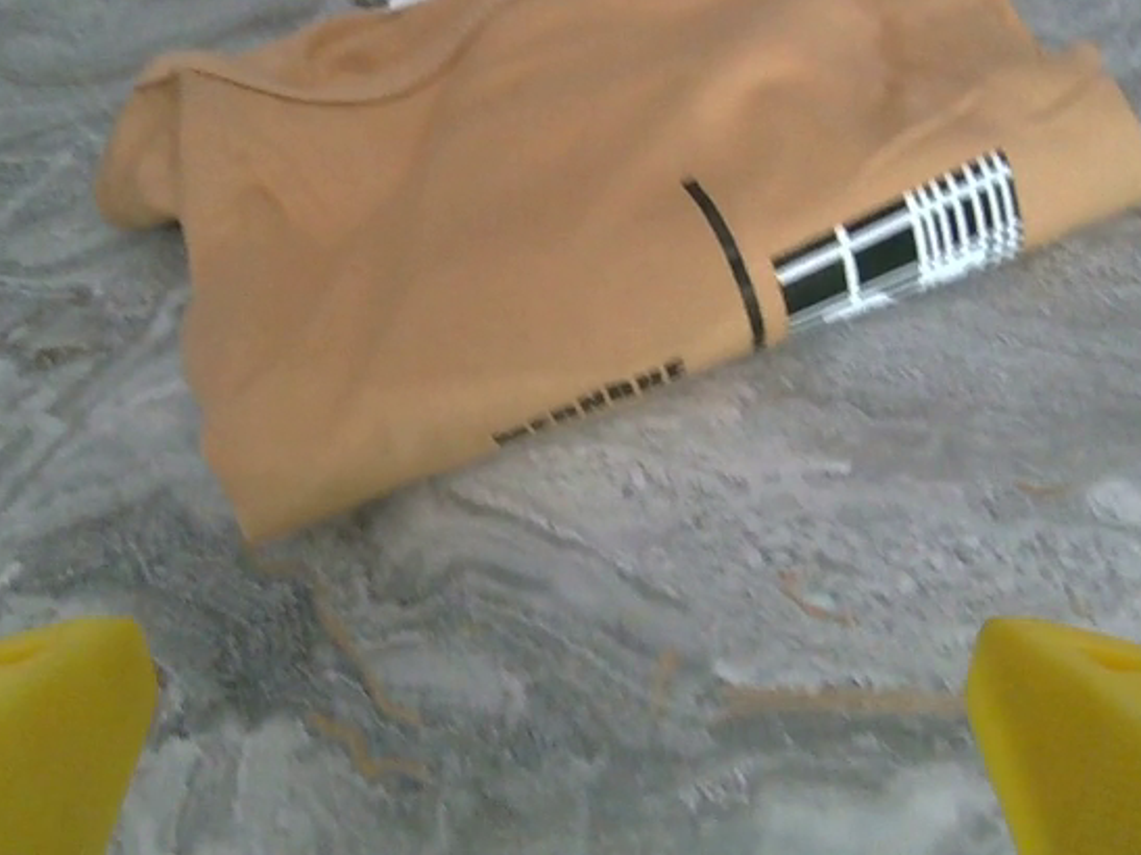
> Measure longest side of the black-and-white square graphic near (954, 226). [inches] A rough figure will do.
2 inches
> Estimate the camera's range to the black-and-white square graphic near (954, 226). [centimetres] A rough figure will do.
17 centimetres
